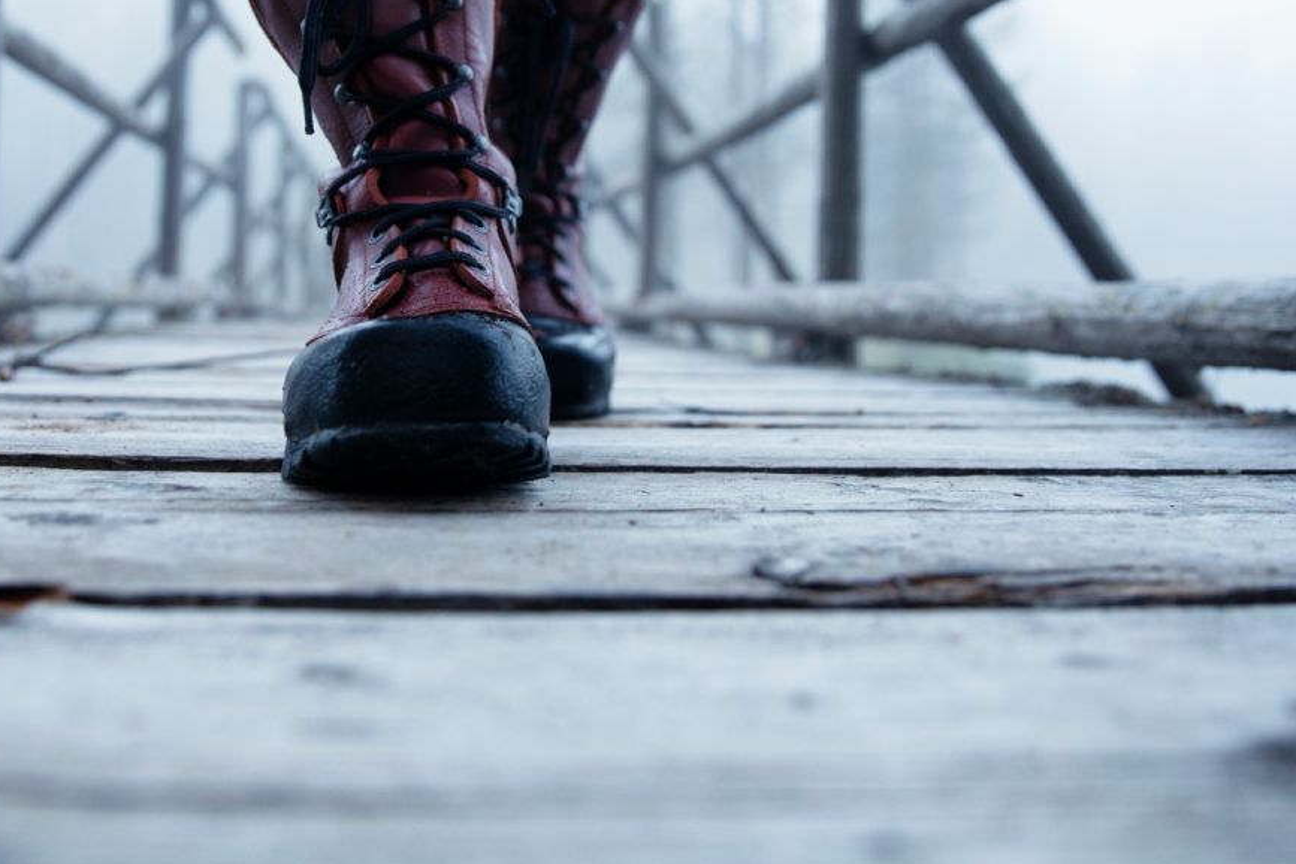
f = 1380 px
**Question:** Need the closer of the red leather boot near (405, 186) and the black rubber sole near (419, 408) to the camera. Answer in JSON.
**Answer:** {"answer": "black rubber sole"}

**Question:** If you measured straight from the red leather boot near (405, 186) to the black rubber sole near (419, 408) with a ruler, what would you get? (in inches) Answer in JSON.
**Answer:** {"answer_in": 5.4}

